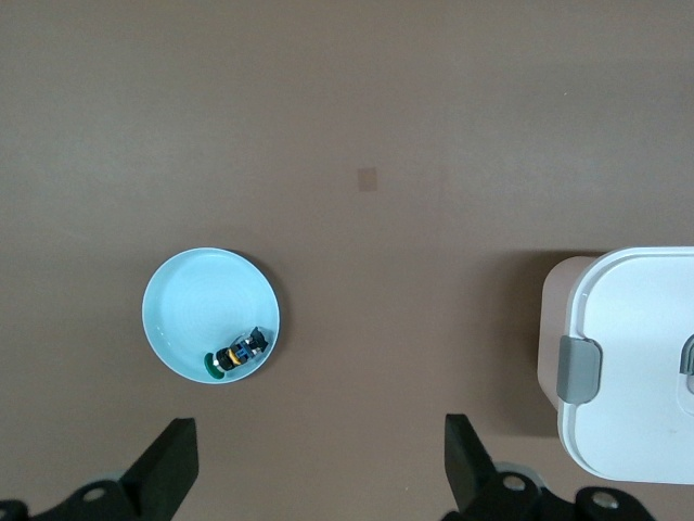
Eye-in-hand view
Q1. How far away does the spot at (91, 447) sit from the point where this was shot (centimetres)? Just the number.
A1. 61

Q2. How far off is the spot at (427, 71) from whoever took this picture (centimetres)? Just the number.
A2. 52

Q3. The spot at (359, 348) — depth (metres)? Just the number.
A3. 0.57

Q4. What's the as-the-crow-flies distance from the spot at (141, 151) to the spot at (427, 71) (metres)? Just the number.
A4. 0.38

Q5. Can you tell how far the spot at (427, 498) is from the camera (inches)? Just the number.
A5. 23

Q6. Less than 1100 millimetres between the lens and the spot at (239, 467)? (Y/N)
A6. Y.

